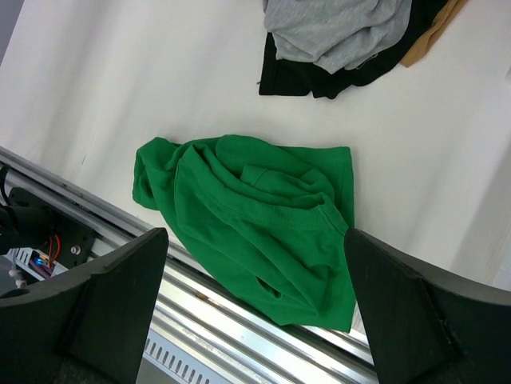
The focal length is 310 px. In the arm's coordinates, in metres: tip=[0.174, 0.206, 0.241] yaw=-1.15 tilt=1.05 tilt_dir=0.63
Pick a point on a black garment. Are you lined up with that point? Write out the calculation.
Black garment: at (284, 78)
Spot straight below the gripper: (319, 238)
Gap right in the image: about -0.041 m
Gap up in the image: about 0.198 m
Image right, in the arm's axes = (cos(yaw), sin(yaw)) = (cos(-1.15), sin(-1.15)) = (0.408, -0.913)
Image up, in the arm's axes = (-sin(yaw), cos(yaw)) = (0.913, 0.408)
Move = gap right * image right + gap up * image up = -0.041 * (0.408, -0.913) + 0.198 * (0.913, 0.408) = (0.164, 0.118) m
Target = tip + move = (0.174, 0.206) + (0.164, 0.118) = (0.338, 0.324) m
Length of the move = sqrt(0.164^2 + 0.118^2) = 0.202 m
Lined up (within 0.02 m)? 0.202 >= 0.02, so no
